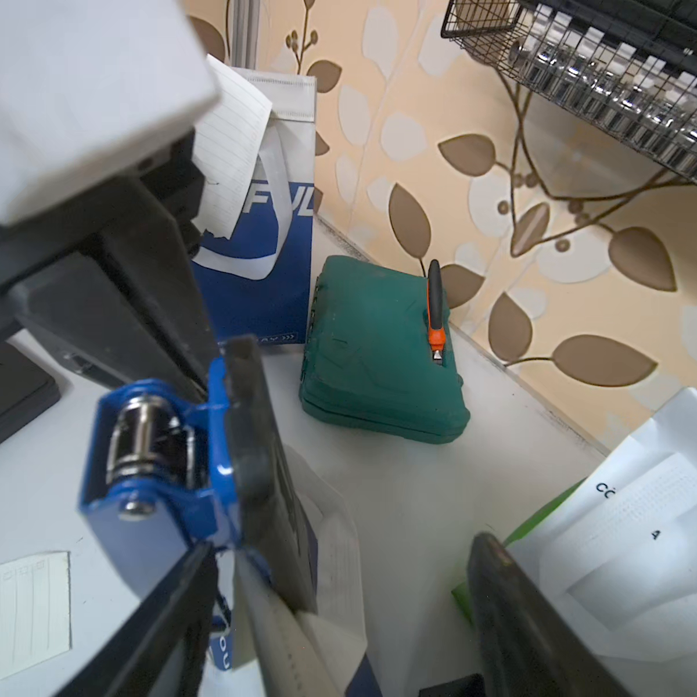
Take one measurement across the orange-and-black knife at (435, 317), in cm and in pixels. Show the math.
True span ≈ 12.7 cm
Endpoints: (434, 259), (437, 363)
Apparent span = sqrt((437 - 434)^2 + (363 - 259)^2) = 104 px
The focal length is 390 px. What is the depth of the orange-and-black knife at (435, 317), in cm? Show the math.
Distance from the camera = focal length * true span / apparent span = 390 * 12.7 / 104 = 47.6 cm
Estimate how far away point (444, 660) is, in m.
0.335
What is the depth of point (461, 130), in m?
0.523
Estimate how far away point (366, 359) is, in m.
0.461
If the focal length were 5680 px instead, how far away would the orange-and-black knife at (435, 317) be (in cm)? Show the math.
Distance from the camera = focal length * true span / apparent span = 5680 * 12.7 / 104 = 693.6 cm
